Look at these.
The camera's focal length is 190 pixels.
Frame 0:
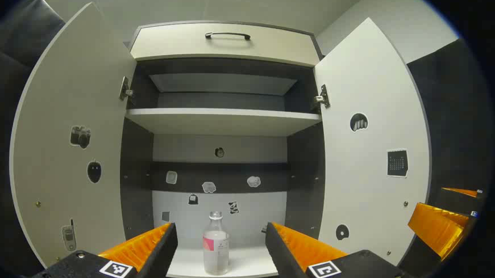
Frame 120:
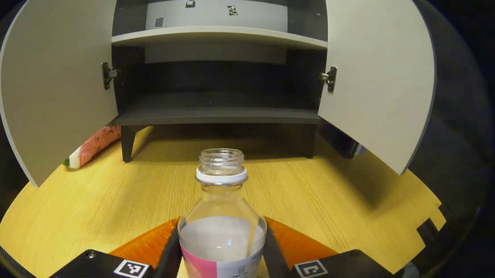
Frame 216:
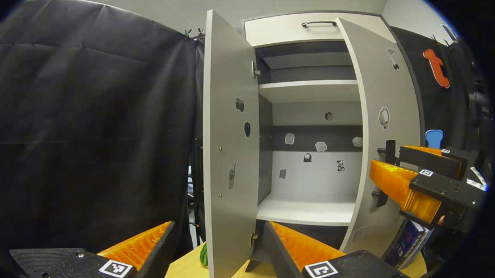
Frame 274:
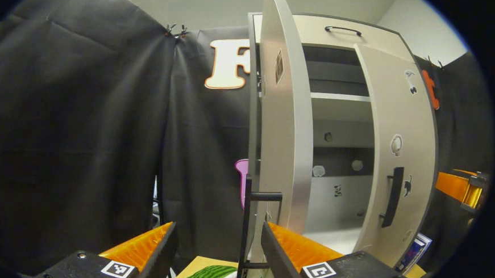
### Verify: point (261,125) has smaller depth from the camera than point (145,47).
Yes

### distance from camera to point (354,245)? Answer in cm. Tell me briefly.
It's 36.7 cm away.

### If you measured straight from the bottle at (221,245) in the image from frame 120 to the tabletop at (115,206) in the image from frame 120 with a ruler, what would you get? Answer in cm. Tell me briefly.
Around 26.2 cm, point to point.

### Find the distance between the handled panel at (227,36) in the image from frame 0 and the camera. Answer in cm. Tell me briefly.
About 39.0 cm from the camera.

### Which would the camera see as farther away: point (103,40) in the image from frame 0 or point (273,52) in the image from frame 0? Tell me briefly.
The more distant is point (273,52) in the image from frame 0.

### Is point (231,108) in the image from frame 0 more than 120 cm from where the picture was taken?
No

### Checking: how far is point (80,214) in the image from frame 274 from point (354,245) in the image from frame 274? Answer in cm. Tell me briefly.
~75.2 cm

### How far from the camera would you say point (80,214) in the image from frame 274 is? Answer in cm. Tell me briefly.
Approximately 27.2 cm.

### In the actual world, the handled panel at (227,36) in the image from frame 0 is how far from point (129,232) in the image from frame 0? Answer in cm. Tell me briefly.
It comes to 60.9 cm.

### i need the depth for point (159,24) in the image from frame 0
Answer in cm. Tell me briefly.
Roughly 36.3 cm.

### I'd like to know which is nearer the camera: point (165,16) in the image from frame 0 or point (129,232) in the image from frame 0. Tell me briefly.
Point (129,232) in the image from frame 0 is nearer the lens.

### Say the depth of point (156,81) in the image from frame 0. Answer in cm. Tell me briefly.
About 50.8 cm.

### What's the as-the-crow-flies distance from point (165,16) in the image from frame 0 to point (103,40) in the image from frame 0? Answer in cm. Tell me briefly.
166.8 cm

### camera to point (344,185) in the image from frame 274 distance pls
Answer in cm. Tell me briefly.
Around 58.3 cm.

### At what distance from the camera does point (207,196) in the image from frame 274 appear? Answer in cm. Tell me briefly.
Point (207,196) in the image from frame 274 sits about 68.3 cm away.

